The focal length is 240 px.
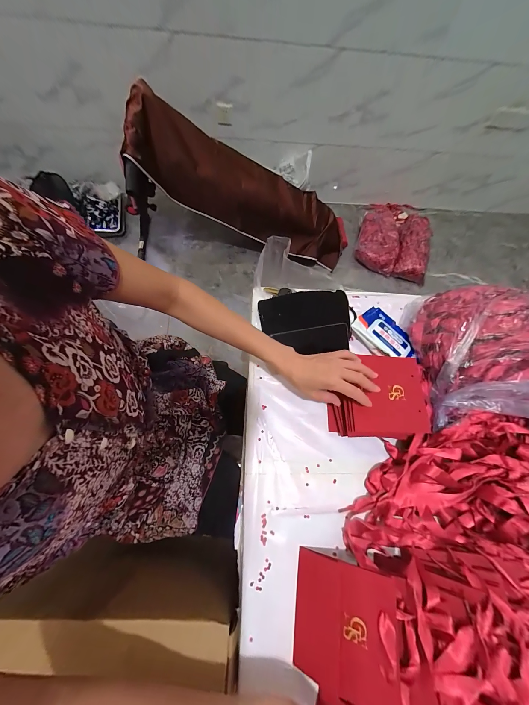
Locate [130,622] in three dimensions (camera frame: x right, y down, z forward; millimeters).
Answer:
(-195, 394, 351)

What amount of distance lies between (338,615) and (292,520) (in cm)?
12.5

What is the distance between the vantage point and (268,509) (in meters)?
0.41

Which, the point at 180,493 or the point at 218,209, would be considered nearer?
the point at 180,493

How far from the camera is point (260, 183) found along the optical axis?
53.24 inches

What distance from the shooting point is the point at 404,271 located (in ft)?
4.95

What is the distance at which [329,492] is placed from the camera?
0.43 meters

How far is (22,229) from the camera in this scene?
0.19 m

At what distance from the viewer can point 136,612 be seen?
0.36 m

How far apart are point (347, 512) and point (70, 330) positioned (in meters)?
0.48

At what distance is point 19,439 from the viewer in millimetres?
173

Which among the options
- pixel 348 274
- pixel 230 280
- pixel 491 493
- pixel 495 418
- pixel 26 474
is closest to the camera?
pixel 26 474

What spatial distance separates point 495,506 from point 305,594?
338 millimetres

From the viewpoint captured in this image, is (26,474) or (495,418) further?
(495,418)

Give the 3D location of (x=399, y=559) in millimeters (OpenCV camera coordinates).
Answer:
(217, 334, 387)

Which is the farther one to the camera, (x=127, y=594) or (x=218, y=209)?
(x=218, y=209)

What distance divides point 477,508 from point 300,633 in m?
0.34

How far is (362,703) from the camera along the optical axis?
301 mm

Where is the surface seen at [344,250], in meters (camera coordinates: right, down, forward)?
(0.523, -0.668, 1.571)

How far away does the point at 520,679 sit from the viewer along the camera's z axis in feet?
0.95

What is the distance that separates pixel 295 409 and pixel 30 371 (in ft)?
1.29

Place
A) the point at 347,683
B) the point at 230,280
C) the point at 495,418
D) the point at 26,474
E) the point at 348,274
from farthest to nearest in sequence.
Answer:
the point at 348,274
the point at 230,280
the point at 495,418
the point at 347,683
the point at 26,474

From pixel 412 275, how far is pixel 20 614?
193.8 centimetres
